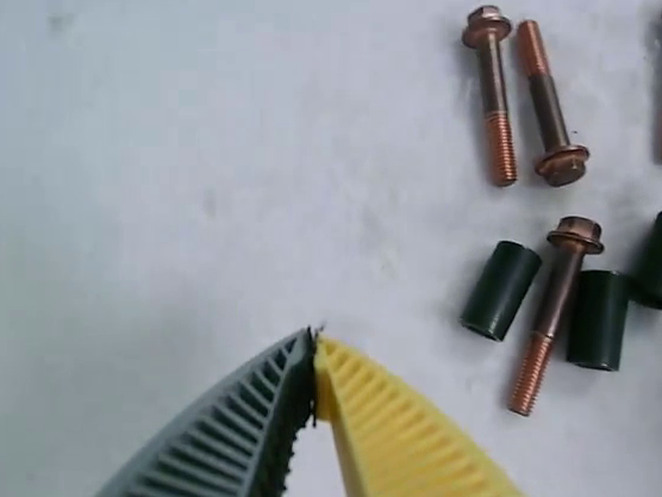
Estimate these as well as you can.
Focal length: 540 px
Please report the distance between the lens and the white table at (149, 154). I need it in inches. Roughly 9.5 in.
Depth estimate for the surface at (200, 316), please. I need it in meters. The camera is 0.219 m from the surface at (200, 316).
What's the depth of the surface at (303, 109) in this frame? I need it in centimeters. Close to 23.9 cm.
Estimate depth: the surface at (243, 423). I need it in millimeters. Looks like 96 mm.
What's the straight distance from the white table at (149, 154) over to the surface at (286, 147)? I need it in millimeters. Best guess: 61 mm.
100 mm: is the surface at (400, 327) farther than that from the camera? Yes.
